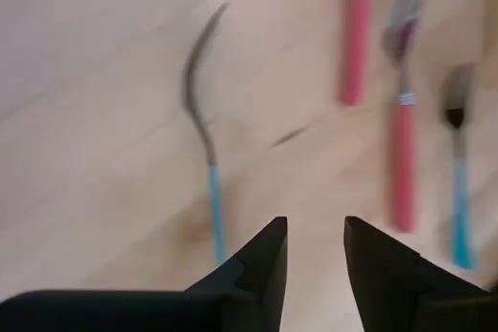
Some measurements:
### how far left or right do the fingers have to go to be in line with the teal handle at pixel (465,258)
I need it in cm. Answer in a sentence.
To line the gripper up with the teal handle at pixel (465,258), it needs to move 14.8 cm right.

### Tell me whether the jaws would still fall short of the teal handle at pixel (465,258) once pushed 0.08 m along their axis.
Yep

